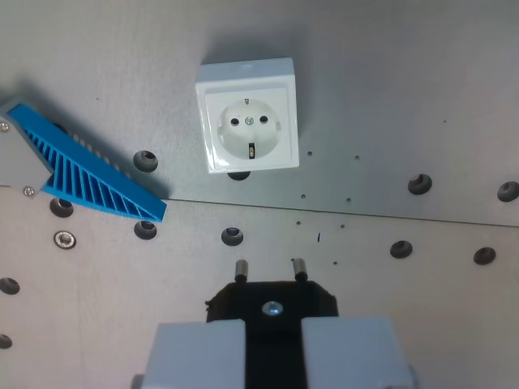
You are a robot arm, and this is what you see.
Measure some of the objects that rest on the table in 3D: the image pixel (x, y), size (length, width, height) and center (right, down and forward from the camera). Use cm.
1. white power socket: [247, 110]; [6.1, 5.8, 5.2]; [-0.6, -5.3, 31.9] cm

